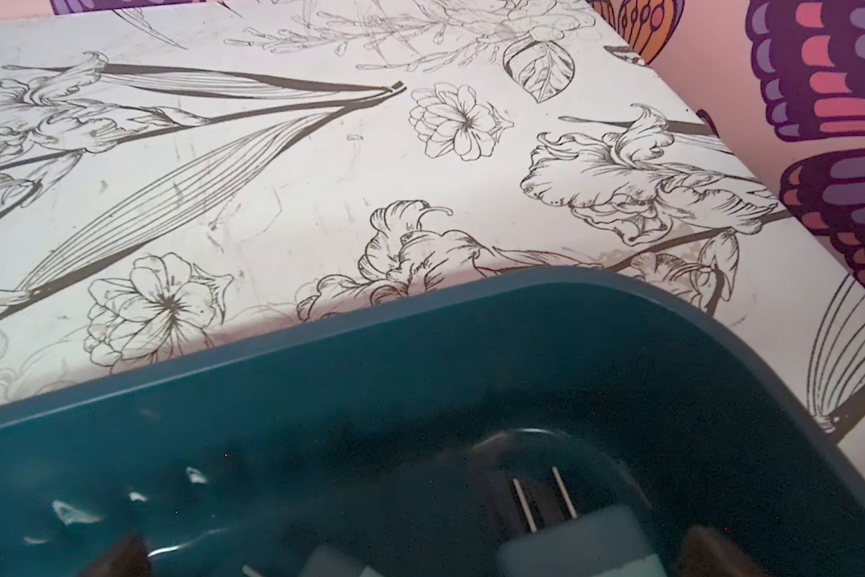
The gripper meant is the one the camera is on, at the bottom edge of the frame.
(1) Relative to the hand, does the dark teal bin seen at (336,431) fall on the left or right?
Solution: left
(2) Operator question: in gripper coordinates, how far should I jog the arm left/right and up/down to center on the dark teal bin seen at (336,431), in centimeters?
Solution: left by 2.6 centimeters, then down by 2.7 centimeters
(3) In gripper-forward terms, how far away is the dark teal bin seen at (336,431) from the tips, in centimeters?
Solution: 5.9 centimeters
